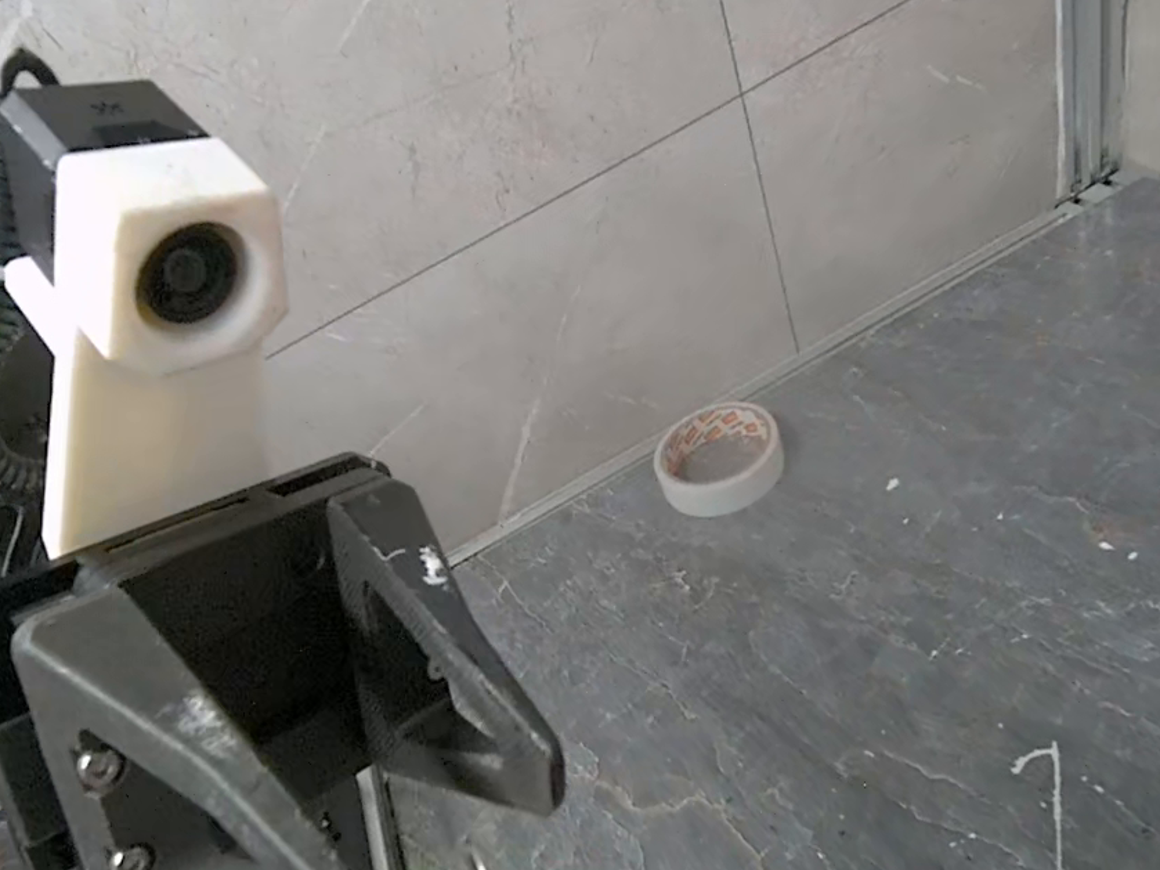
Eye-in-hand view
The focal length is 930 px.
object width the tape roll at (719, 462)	9.2 centimetres
